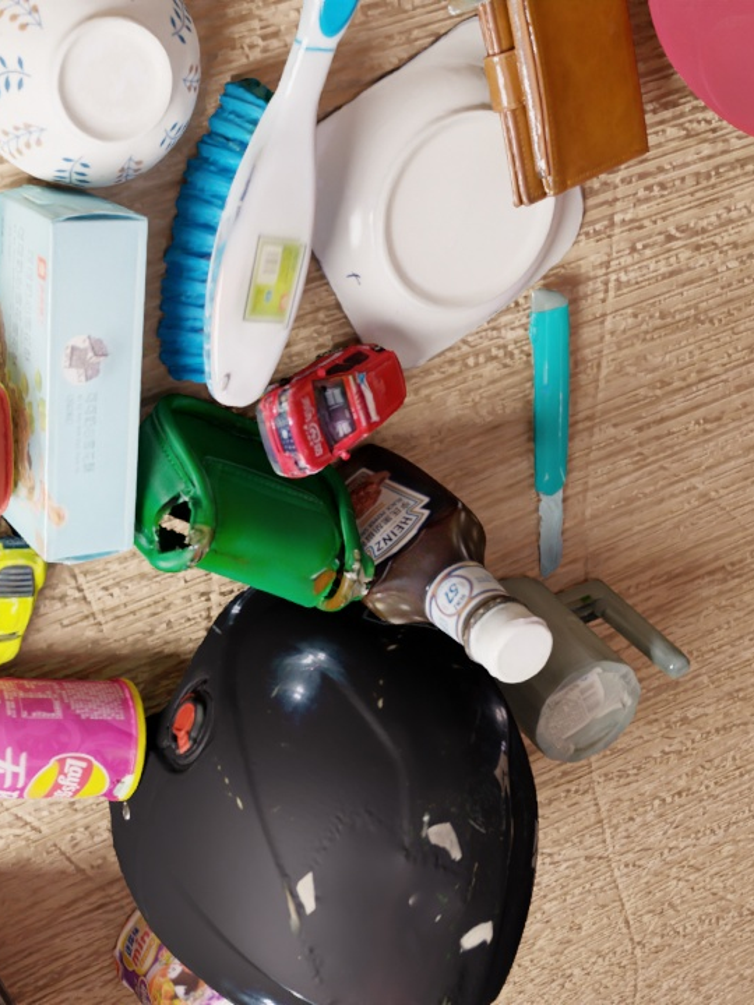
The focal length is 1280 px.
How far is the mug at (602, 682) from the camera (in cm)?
85.1
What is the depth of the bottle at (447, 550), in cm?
70.5
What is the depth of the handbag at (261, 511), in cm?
69.1
